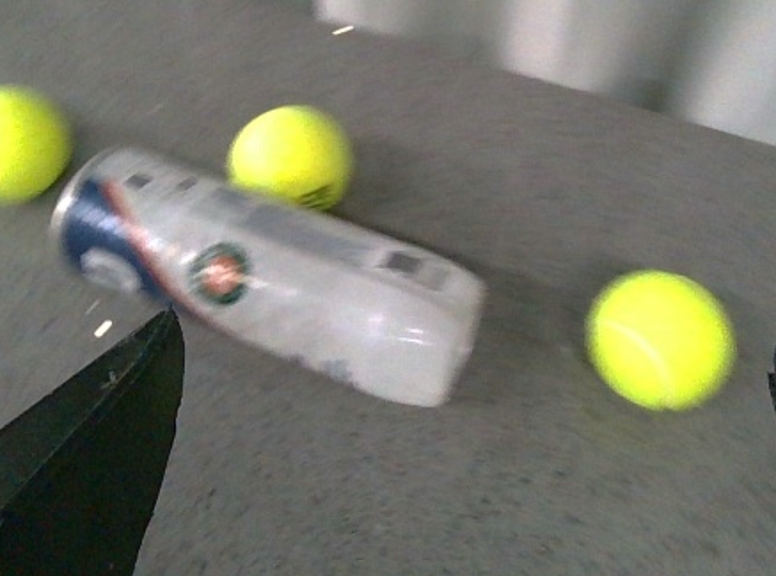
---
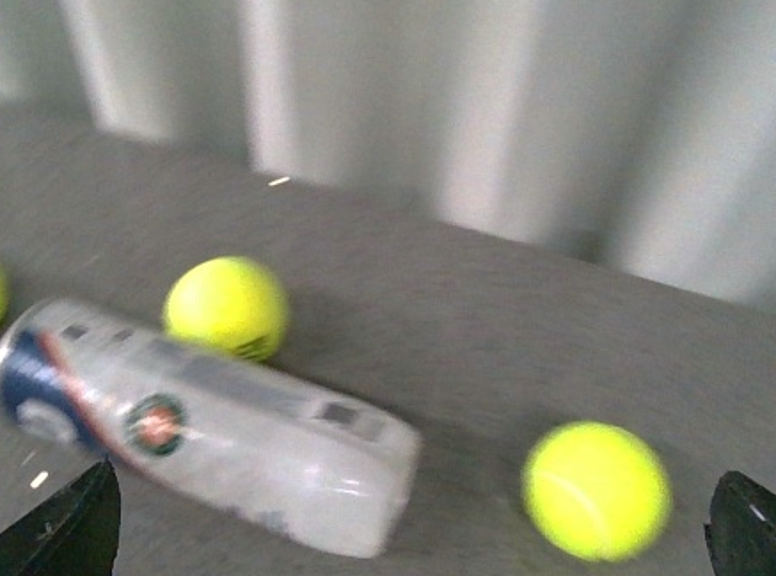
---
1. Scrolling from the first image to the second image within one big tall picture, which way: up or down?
up
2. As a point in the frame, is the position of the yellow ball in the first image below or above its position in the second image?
above
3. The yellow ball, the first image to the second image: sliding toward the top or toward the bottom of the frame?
toward the bottom
